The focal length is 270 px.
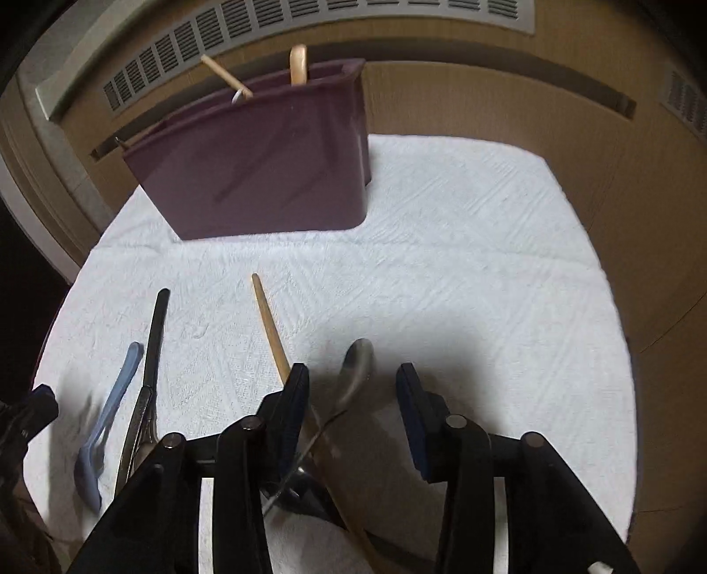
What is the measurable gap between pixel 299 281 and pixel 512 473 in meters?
0.149

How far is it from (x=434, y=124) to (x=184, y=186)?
0.249m

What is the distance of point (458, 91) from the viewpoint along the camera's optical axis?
0.200 meters

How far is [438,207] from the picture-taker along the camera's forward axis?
0.611 feet

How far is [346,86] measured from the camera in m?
0.106

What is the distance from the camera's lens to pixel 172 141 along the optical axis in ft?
0.409

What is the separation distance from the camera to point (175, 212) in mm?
183

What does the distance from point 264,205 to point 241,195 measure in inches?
0.71

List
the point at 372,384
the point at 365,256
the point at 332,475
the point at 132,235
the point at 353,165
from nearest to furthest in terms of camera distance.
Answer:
the point at 332,475 → the point at 372,384 → the point at 353,165 → the point at 365,256 → the point at 132,235

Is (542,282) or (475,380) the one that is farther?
(542,282)

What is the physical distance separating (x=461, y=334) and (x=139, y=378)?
0.210 m

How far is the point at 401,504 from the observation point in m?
0.093

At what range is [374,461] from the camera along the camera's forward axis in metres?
0.106

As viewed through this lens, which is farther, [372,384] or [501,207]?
[501,207]

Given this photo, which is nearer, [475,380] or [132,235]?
[475,380]

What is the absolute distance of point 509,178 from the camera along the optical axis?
0.651 feet

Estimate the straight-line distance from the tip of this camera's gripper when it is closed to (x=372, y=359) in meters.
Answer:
0.012

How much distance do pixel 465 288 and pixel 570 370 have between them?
79 millimetres

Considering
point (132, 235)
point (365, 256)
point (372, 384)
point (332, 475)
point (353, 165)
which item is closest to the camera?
point (332, 475)

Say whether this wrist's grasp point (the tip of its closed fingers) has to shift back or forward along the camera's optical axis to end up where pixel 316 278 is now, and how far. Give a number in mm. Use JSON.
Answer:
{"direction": "forward", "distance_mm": 37}

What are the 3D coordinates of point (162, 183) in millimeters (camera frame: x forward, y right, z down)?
(156, -143, -88)

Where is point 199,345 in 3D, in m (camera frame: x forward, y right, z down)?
(0.151, -0.096, 0.029)

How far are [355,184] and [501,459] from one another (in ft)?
0.527

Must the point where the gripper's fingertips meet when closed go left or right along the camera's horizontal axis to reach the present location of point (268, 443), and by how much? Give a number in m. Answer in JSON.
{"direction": "left", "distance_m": 0.026}

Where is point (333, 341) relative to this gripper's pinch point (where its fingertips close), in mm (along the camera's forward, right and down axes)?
(12, -11, -14)

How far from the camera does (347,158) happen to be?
142 millimetres

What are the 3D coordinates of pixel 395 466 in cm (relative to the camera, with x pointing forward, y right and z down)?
(10.3, 1.9, 7.4)
